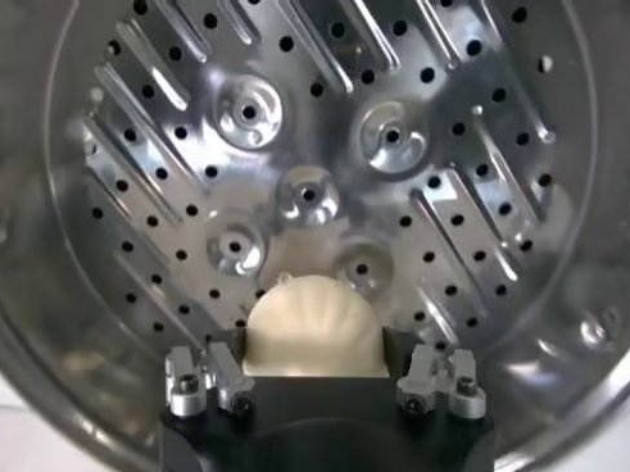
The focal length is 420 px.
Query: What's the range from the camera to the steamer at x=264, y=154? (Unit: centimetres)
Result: 21.2 centimeters.
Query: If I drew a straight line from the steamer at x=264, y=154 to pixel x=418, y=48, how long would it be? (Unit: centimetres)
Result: 8.7 centimeters.
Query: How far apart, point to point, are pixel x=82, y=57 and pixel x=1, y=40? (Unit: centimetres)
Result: 3.7 centimeters.
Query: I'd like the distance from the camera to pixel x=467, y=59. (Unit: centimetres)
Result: 19.6 centimeters.
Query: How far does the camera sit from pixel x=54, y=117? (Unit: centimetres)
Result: 20.4 centimeters.
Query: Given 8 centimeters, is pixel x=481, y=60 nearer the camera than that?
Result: No.
